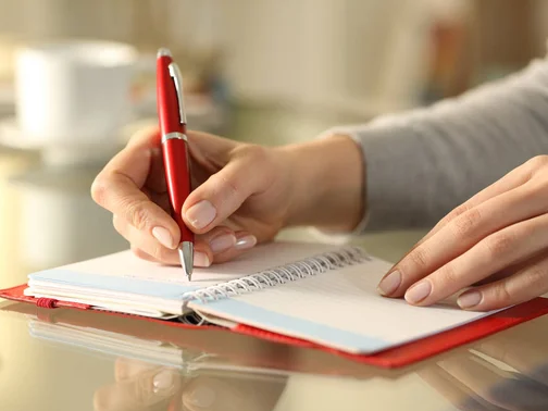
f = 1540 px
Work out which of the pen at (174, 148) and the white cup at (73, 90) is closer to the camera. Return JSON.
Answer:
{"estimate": "pen"}
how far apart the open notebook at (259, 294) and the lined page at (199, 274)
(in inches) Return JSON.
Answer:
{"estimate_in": 1.9}
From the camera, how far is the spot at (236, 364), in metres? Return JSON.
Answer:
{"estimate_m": 0.779}
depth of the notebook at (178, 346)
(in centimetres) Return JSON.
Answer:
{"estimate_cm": 80.6}
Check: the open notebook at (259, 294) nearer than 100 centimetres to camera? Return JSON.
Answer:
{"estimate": true}
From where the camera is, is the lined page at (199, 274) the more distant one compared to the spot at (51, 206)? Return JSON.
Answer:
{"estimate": false}
